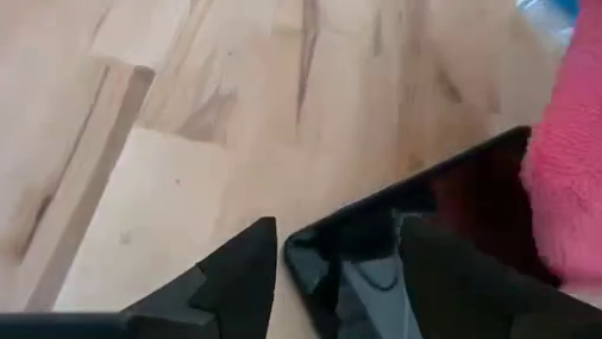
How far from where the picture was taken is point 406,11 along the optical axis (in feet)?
0.84

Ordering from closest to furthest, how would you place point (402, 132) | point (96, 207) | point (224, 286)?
point (224, 286), point (96, 207), point (402, 132)

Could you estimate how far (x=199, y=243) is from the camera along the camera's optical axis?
166mm

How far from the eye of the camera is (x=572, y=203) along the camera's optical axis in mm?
143

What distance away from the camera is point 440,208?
185 millimetres

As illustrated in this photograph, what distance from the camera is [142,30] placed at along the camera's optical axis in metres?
0.21

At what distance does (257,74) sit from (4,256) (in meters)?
0.14

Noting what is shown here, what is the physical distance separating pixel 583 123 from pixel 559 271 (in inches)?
2.40

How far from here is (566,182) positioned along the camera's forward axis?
0.469 feet

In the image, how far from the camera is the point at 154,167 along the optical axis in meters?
0.18

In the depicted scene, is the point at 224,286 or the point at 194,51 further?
the point at 194,51

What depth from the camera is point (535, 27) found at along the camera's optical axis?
270mm

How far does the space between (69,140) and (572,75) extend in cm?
21.2

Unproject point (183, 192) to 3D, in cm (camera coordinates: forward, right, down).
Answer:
(17.5, -5.3, 1.0)

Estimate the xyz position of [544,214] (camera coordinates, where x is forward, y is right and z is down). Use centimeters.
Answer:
(15.1, 9.7, 1.8)

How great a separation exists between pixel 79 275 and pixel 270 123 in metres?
0.11

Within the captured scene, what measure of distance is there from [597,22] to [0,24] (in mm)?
266

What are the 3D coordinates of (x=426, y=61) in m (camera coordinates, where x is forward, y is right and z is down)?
(0.237, 0.078, -0.067)

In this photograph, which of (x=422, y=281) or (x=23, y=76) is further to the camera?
(x=23, y=76)

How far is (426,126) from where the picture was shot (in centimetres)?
21.4

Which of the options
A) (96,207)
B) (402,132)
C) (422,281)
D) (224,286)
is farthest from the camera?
(402,132)

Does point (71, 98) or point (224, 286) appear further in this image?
point (71, 98)
